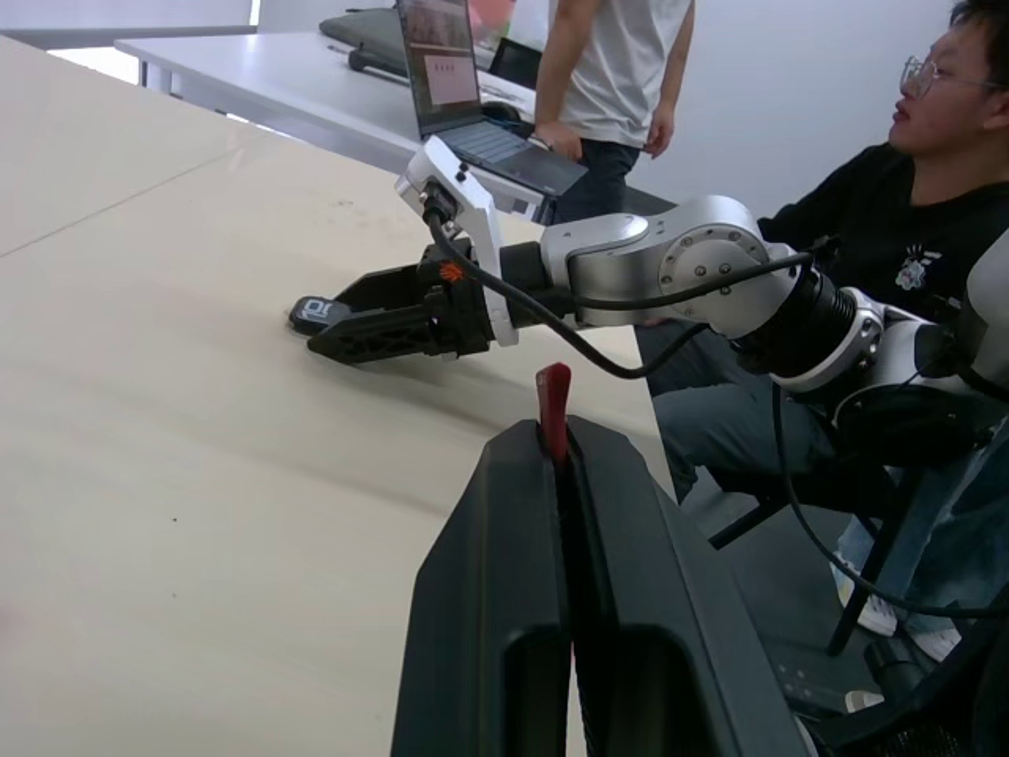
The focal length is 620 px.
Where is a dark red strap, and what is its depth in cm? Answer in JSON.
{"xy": [552, 413], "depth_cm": 8.4}
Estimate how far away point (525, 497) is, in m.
0.07
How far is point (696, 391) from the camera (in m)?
0.94
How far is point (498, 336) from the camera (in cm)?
33.8
